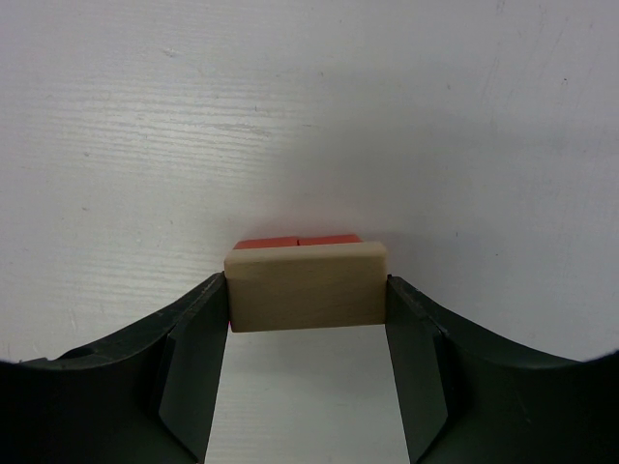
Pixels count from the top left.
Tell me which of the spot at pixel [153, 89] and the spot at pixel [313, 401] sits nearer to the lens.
The spot at pixel [153, 89]
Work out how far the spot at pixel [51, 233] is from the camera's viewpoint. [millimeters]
179 mm
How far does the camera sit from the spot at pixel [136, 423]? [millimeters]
70 mm
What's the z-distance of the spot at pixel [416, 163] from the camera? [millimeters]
181 mm
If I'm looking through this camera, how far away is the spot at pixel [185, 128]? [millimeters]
173 mm
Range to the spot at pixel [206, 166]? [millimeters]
177 mm
